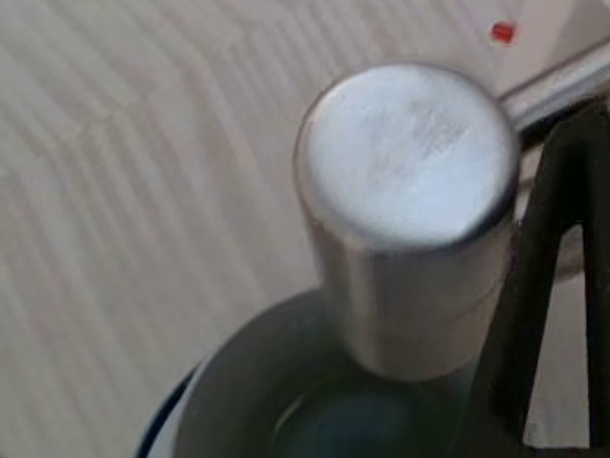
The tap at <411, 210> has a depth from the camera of 102 mm.
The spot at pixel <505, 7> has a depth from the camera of 402 mm.
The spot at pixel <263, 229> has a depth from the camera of 381 mm.
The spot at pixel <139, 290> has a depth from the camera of 377 mm.
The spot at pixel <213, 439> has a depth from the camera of 210 mm.
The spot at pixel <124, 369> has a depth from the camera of 369 mm.
